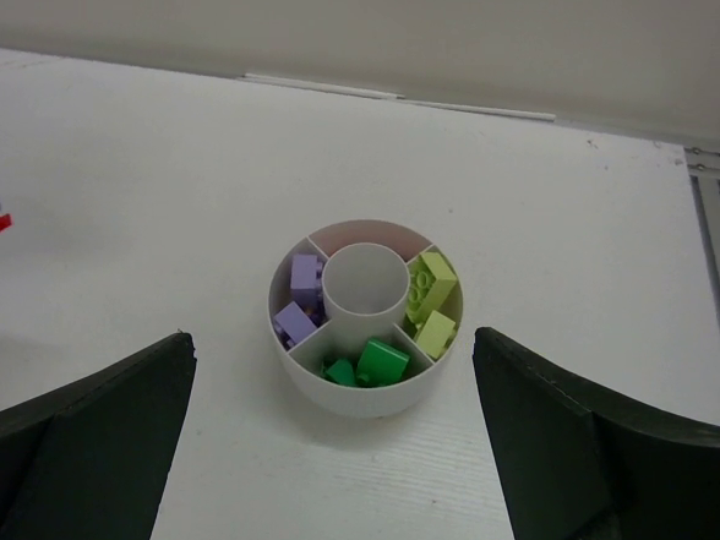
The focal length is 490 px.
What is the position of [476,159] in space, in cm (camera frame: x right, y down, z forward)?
(13.9, -13.1, 57.9)

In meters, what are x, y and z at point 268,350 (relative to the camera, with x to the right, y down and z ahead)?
(-0.083, 0.074, 0.440)

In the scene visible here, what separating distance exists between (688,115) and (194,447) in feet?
2.223

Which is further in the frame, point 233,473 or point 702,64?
point 702,64

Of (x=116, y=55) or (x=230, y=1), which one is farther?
(x=116, y=55)

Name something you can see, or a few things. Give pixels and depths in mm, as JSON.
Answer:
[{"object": "dish wall", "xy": [360, 397], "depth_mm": 335}]

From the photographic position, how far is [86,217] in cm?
52.6

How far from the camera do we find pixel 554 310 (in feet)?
1.529

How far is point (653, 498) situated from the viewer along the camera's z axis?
0.061 metres

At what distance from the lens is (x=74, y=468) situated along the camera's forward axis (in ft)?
0.270

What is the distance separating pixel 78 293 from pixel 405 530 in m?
0.377

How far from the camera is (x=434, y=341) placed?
1.143 feet

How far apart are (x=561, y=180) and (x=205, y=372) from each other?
438 mm

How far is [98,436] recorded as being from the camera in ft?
0.297

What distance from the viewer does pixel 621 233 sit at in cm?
51.8

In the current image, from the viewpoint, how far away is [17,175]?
561 mm

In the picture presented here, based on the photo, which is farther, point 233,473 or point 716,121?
point 716,121

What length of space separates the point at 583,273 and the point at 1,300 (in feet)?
1.908
